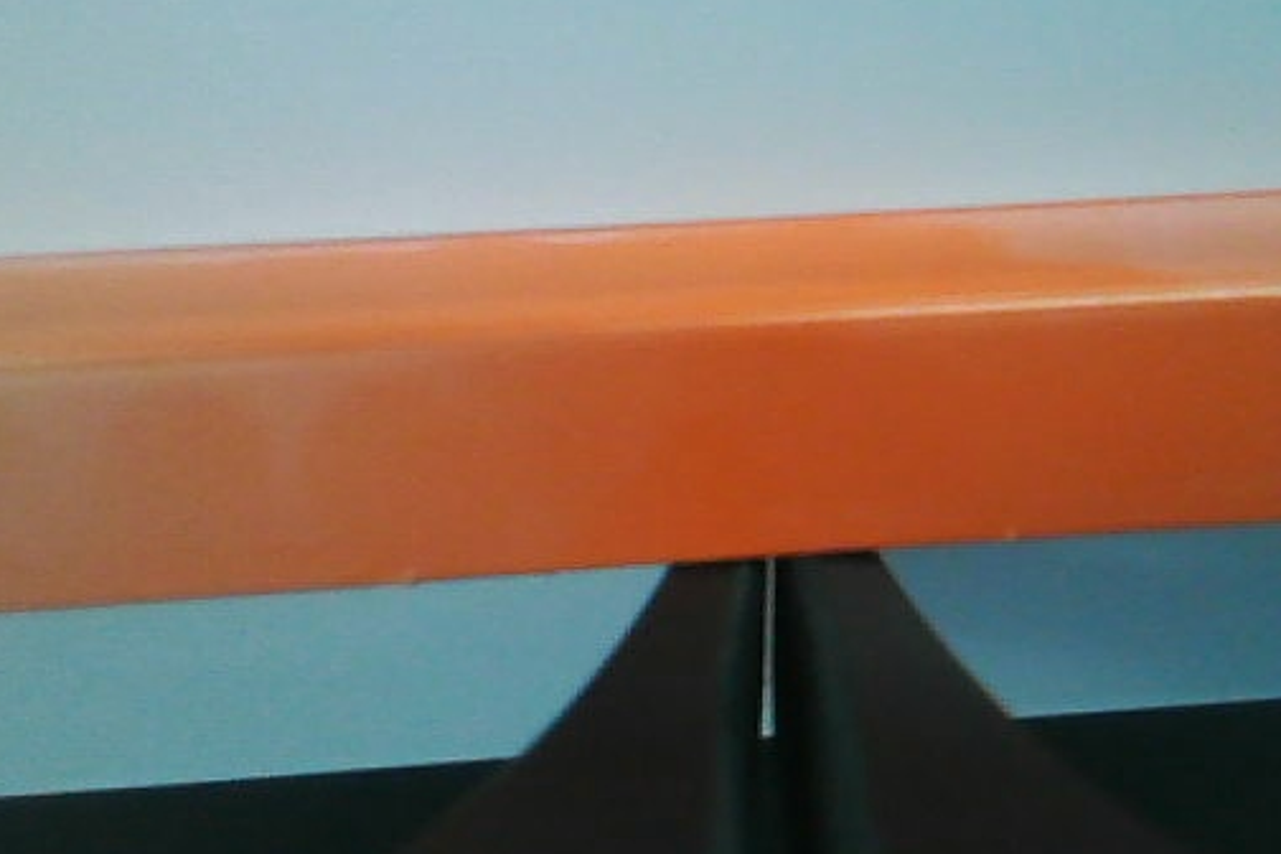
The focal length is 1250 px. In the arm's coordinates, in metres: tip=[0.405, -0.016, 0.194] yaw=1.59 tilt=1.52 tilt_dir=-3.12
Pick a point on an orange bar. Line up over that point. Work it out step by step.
Orange bar: pixel (799, 390)
Where the gripper would land: (771, 567)
Offset right in the picture ≈ 0.003 m
Offset up in the picture ≈ -0.010 m (measured parallel to the ground, though from here the point appears above the landing spot)
Picture right, in the arm's axes = (cos(yaw), sin(yaw)) = (cos(1.59), sin(1.59)) = (-0.019, 1.000)
Picture up, in the arm's axes = (-sin(yaw), cos(yaw)) = (-1.000, -0.019)
Move = offset right · picture right + offset up · picture up = 0.003 · (-0.019, 1.000) + (-0.010) · (-1.000, -0.019) = (0.010, 0.003) m
Target = tip + move = (0.405, -0.016) + (0.010, 0.003) = (0.415, -0.013) m
Length of the move = √(0.010² + 0.003²) = 0.010 m
Lined up to begin with (within 0.02 m)? 0.010 < 0.02, so yes
